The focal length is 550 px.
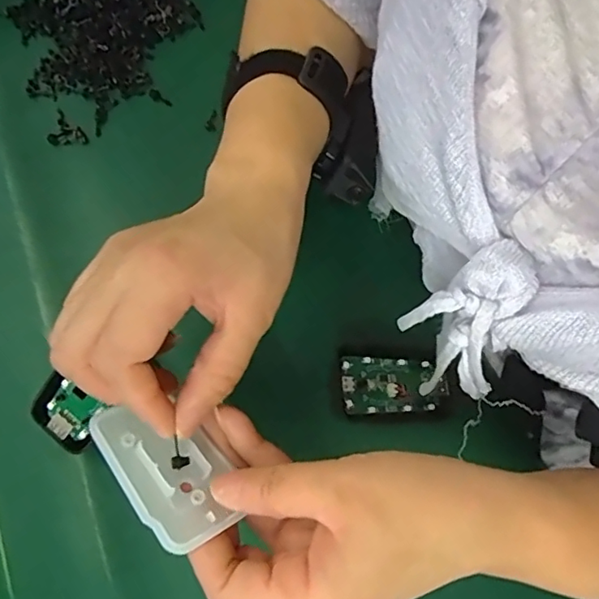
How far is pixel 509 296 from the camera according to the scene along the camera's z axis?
8.28 inches

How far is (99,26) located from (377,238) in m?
0.261

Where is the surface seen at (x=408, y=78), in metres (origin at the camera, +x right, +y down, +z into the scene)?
(0.045, -0.092, 0.228)

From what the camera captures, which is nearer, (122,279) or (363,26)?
(122,279)

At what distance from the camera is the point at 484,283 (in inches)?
8.36

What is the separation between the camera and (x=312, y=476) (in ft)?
0.673

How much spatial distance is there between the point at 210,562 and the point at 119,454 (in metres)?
0.056

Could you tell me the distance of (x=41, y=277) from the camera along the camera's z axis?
35.2 cm

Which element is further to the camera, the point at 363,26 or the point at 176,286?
the point at 363,26

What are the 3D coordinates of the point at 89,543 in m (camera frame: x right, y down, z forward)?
(-0.113, 0.132, 0.297)

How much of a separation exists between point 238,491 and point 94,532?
130 mm

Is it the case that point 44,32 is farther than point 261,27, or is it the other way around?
point 44,32

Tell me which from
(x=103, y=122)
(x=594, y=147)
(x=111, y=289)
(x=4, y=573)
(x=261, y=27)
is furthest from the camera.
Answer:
(x=103, y=122)

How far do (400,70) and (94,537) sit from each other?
0.281m

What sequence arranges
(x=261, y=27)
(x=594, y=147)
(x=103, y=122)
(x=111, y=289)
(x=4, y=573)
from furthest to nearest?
(x=103, y=122)
(x=261, y=27)
(x=4, y=573)
(x=111, y=289)
(x=594, y=147)

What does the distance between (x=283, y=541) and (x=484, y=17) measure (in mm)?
214

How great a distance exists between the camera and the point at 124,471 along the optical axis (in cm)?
21.9

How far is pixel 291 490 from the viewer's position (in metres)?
0.205

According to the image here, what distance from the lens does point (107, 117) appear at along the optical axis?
39.9 cm

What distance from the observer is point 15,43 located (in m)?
0.411

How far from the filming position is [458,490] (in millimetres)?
196

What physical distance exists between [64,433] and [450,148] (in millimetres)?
247

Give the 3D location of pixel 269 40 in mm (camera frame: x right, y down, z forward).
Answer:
(-19, -161, 342)
